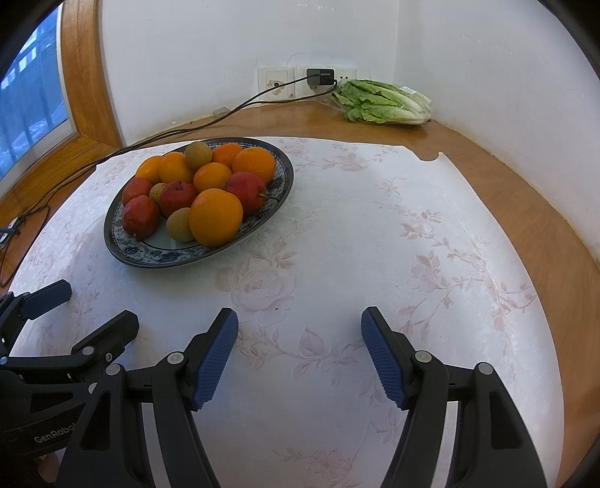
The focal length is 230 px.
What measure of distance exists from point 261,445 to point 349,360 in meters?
0.06

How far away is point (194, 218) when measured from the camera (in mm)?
133

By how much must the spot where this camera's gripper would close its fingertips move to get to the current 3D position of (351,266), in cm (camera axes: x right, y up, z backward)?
(3.1, 2.7, -1.7)

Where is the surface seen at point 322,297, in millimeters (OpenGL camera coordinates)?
(13, -26, -133)

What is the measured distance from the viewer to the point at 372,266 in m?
0.15

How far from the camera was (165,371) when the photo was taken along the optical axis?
0.205ft

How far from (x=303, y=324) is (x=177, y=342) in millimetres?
73

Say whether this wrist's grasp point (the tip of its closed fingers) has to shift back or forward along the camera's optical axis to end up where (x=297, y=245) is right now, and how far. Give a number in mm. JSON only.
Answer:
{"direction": "forward", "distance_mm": 30}

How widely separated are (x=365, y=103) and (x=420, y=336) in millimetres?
427

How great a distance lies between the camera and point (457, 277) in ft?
0.44

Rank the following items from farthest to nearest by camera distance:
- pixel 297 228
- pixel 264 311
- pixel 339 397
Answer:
pixel 297 228
pixel 264 311
pixel 339 397

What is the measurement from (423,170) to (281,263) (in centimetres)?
20.3

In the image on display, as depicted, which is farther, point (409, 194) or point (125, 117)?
point (125, 117)

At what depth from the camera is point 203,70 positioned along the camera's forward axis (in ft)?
1.13

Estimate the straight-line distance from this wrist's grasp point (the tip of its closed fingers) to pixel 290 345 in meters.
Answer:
0.02

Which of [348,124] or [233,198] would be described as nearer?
[233,198]

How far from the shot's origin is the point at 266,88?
433mm

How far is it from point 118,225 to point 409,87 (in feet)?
2.40

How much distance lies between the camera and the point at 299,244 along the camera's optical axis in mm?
160

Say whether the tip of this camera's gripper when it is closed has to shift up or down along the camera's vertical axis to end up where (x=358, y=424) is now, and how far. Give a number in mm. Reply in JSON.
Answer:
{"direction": "down", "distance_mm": 45}

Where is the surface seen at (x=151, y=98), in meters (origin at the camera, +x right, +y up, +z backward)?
(-0.315, 0.324, -0.330)

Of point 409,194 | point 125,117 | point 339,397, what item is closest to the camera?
point 339,397

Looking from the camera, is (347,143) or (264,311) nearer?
(264,311)

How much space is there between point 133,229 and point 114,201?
71 mm

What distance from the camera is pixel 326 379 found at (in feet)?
0.33

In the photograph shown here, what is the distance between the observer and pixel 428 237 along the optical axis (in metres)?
0.16

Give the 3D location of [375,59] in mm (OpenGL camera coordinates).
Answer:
(211, 541, -459)
